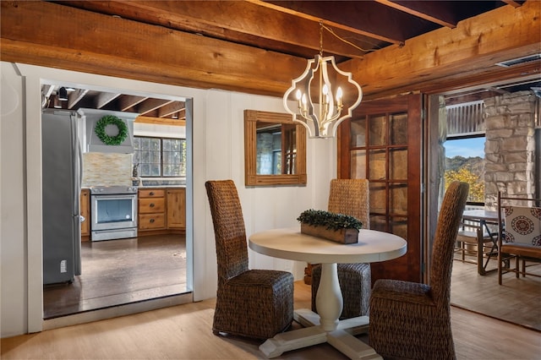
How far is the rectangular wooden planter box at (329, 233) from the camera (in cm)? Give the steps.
Edge pixels: (300, 231), (358, 237)
Real size: about 37.0 cm
Size in the image = sqrt((358 - 300)^2 + (237 - 231)^2) = 58 px
Focal length: about 370 px
Distance from the camera = focal length * real size / size in the image = 370 * 37.0 / 58 = 236.0 cm
